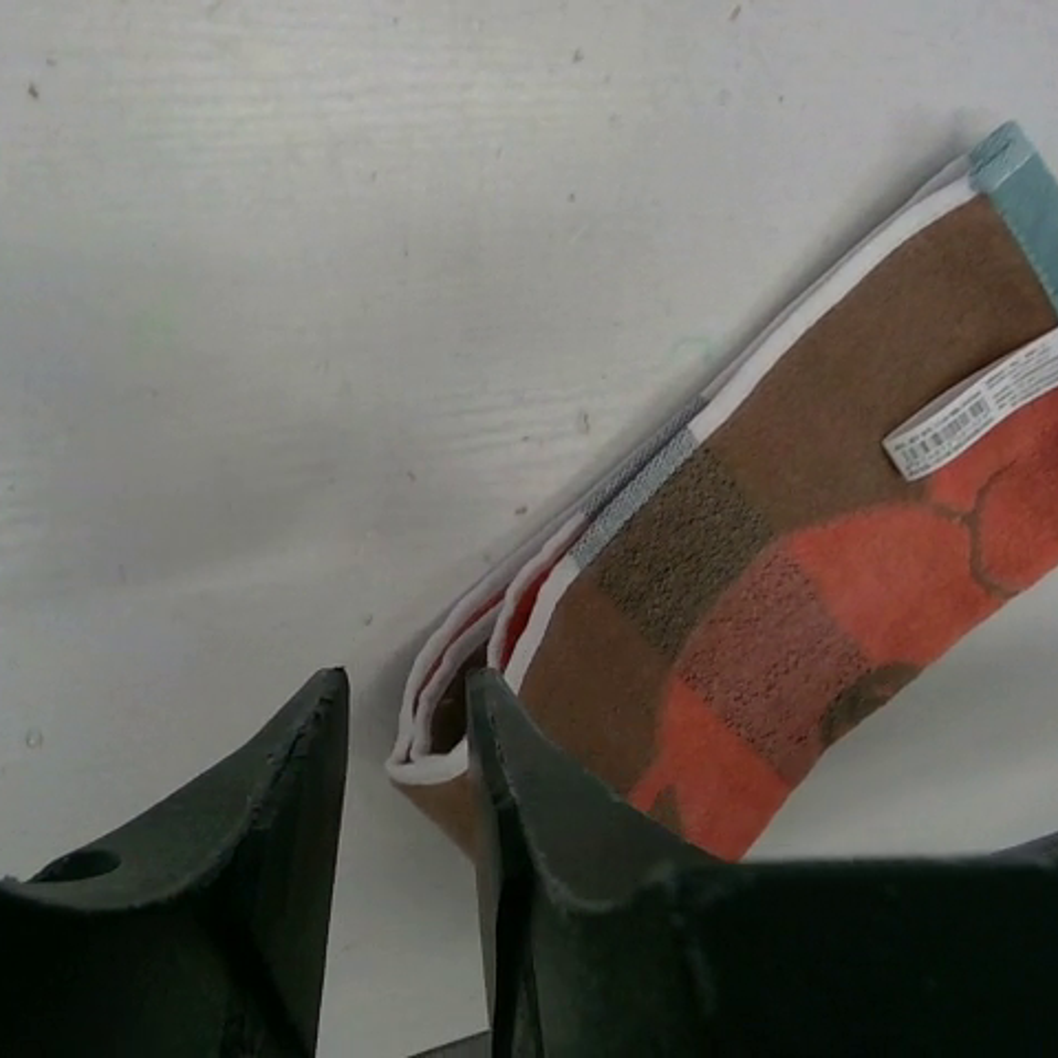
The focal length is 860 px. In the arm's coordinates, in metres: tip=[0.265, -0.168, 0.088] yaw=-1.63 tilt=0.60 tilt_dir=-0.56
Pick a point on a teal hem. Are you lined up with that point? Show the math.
Teal hem: pixel (1012, 177)
Spot straight below the gripper: (326, 543)
Offset right in the image ≈ 0.176 m
Offset up in the image ≈ 0.090 m
Image right, in the arm's axes = (cos(yaw), sin(yaw)) = (cos(-1.63), sin(-1.63)) = (-0.059, -0.998)
Image up, in the arm's axes = (-sin(yaw), cos(yaw)) = (0.998, -0.059)
Move = offset right × image right + offset up × image up = 0.176 × (-0.059, -0.998) + 0.090 × (0.998, -0.059) = (0.079, -0.181) m
Goal = tip + move = (0.265, -0.168) + (0.079, -0.181) = (0.344, -0.349) m
Distance to move = √(0.079² + (-0.181)²) = 0.197 m
Lined up (within 0.02 m)? 0.197 ≥ 0.02, so no
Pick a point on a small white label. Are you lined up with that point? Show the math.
Small white label: pixel (1043, 364)
Spot straight below the gripper: (326, 543)
Offset right in the image ≈ 0.197 m
Offset up in the image ≈ 0.042 m
Image right, in the arm's axes = (cos(yaw), sin(yaw)) = (cos(-1.63), sin(-1.63)) = (-0.059, -0.998)
Image up, in the arm's axes = (-sin(yaw), cos(yaw)) = (0.998, -0.059)
Move = offset right × image right + offset up × image up = 0.197 × (-0.059, -0.998) + 0.042 × (0.998, -0.059) = (0.030, -0.199) m
Goal = tip + move = (0.265, -0.168) + (0.030, -0.199) = (0.295, -0.367) m
Distance to move = √(0.030² + (-0.199)²) = 0.201 m
Lined up (within 0.02 m)? 0.201 ≥ 0.02, so no
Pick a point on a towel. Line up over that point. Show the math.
Towel: pixel (931, 435)
Spot straight below the gripper: (326, 543)
Offset right in the image ≈ 0.169 m
Offset up in the image ≈ 0.022 m
Image right, in the arm's axes = (cos(yaw), sin(yaw)) = (cos(-1.63), sin(-1.63)) = (-0.059, -0.998)
Image up, in the arm's axes = (-sin(yaw), cos(yaw)) = (0.998, -0.059)
Move = offset right × image right + offset up × image up = 0.169 × (-0.059, -0.998) + 0.022 × (0.998, -0.059) = (0.012, -0.170) m
Goal = tip + move = (0.265, -0.168) + (0.012, -0.170) = (0.277, -0.338) m
Distance to move = √(0.012² + (-0.170)²) = 0.170 m
Lined up already (within 0.02 m)? 0.170 ≥ 0.02, so no
